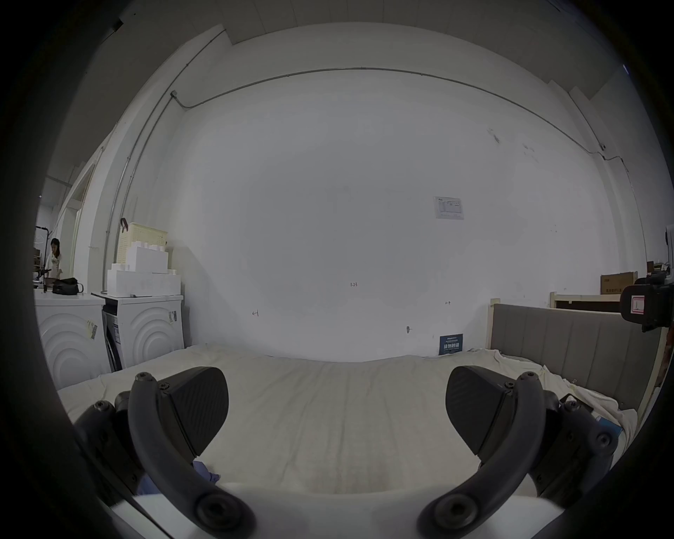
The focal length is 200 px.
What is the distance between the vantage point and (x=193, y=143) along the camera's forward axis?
1.43m

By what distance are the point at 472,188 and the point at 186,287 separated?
231.4cm

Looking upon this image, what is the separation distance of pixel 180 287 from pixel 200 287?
0.787 ft

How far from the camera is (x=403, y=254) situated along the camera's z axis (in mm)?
1179

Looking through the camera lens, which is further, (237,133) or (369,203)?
(237,133)

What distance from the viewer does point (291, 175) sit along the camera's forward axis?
1284mm

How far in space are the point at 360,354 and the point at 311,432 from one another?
726 millimetres

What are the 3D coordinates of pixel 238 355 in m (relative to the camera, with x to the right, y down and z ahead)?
(-0.597, 0.519, 1.039)

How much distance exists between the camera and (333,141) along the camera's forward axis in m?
1.28

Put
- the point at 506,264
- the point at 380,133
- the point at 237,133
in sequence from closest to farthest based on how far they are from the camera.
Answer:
1. the point at 506,264
2. the point at 380,133
3. the point at 237,133

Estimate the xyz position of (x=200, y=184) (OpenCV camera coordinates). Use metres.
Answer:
(-1.194, -0.746, 1.360)

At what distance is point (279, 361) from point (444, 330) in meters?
1.03

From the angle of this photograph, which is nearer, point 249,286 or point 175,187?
point 249,286

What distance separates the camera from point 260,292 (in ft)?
4.04

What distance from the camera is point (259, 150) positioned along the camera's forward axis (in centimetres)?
133.3

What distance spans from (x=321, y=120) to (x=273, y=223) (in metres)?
0.95

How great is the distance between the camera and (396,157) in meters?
1.23

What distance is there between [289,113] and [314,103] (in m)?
0.25

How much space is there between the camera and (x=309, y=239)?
1234 mm

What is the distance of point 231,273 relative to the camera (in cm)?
125.9

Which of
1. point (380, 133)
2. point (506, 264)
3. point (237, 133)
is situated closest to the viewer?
point (506, 264)

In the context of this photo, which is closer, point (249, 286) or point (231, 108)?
point (249, 286)

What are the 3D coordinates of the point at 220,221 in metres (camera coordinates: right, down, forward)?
(-0.878, -0.367, 1.303)
